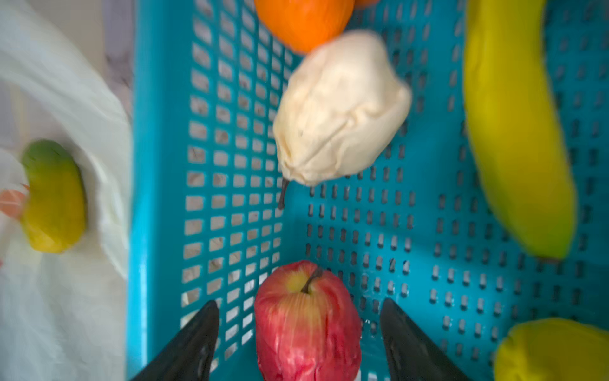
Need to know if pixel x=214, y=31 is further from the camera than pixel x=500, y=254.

no

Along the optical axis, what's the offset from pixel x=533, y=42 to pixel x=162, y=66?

-22 millimetres

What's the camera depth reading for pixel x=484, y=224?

134 millimetres

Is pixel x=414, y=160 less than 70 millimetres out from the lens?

no

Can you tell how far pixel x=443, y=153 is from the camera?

140 millimetres

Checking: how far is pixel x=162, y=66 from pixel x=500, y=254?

203 millimetres

